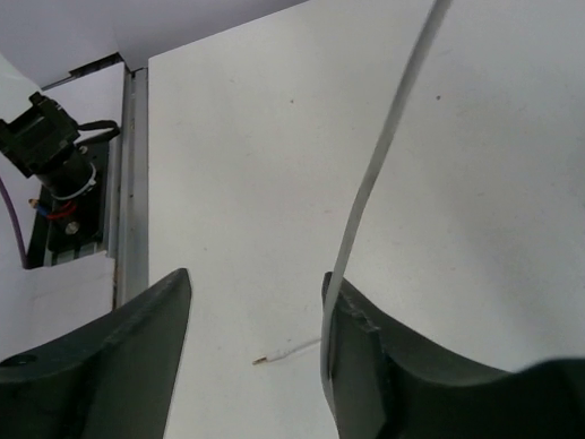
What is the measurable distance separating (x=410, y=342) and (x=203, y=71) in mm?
684

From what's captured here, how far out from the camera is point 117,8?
0.729 meters

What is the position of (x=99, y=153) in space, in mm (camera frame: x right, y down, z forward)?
(-276, -94, 621)

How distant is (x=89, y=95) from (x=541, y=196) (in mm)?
677

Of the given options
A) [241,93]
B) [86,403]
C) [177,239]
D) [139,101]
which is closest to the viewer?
[86,403]

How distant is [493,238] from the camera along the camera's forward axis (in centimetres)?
40.9

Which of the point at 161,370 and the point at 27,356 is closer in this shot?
the point at 27,356

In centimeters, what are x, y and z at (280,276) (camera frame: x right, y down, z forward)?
(-1.3, 5.6, 43.5)

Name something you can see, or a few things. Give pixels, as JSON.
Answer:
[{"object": "cable", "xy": [384, 146]}]

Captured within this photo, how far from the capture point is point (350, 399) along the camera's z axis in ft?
0.364

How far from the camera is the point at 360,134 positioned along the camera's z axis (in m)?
0.531

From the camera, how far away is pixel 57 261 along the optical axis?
1.701ft

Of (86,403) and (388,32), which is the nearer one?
(86,403)

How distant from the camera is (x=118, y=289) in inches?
18.92

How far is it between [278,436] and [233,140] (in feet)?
1.203

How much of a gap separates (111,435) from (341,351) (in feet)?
0.216

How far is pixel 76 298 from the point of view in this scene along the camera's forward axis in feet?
1.557

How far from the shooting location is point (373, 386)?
8.6 centimetres
